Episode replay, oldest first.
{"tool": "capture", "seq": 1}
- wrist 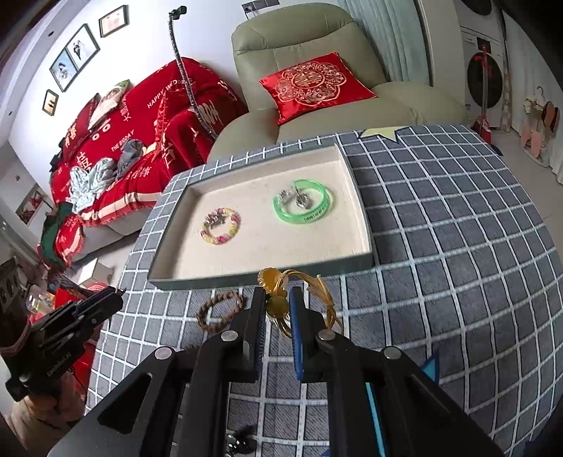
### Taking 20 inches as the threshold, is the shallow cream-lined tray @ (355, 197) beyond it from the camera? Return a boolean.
False

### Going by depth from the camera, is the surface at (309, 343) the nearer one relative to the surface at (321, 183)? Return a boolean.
True

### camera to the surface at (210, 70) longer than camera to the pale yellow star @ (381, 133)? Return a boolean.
True

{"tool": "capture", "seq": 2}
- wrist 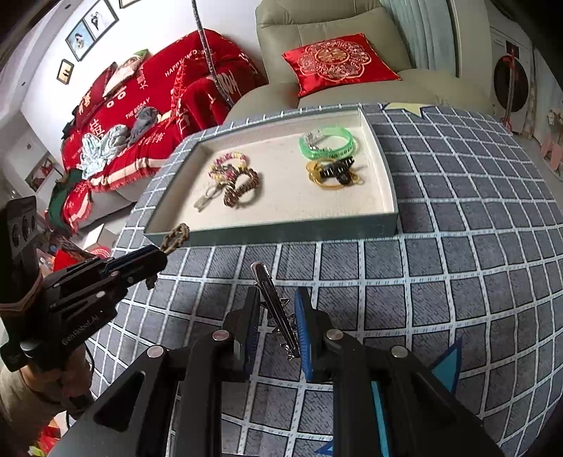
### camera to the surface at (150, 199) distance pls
14.0 inches

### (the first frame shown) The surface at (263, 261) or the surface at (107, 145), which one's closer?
The surface at (263, 261)

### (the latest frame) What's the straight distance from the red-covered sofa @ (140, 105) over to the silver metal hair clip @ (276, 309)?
72.7 inches

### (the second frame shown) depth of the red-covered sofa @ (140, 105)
46.9 inches

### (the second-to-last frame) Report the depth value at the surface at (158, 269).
11.4 inches

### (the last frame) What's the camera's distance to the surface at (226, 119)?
25.1 inches

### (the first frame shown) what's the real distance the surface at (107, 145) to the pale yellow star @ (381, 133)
76.5 inches

